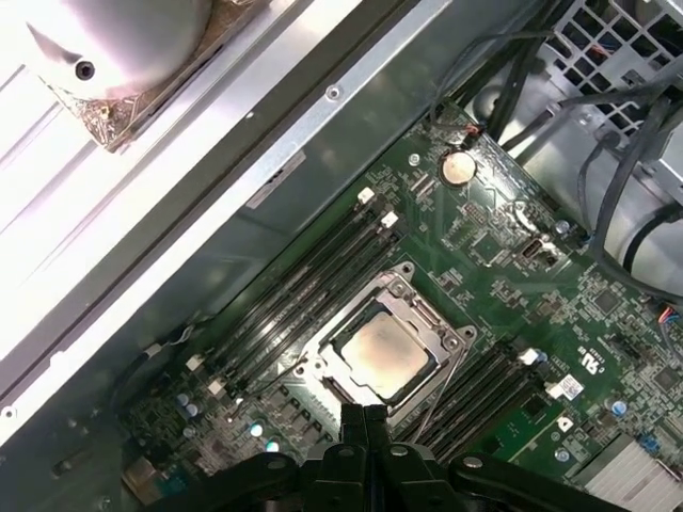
Would the chip at [379, 357] be more than 410mm from the camera in this shot?
a) Yes b) No
b
What's the range from the camera to the spot at pixel [367, 390]?
a) 260mm b) 421mm
a
Where along the depth axis is the spot at pixel [457, 466], counting from the camera?
a) 159mm b) 107mm c) 72mm
b
What's the camera depth reading for the spot at pixel [677, 401]?
a) 363mm b) 254mm
b
Does the spot at pixel [320, 339] fall at a range of less than 130mm from the camera?
a) Yes b) No
b
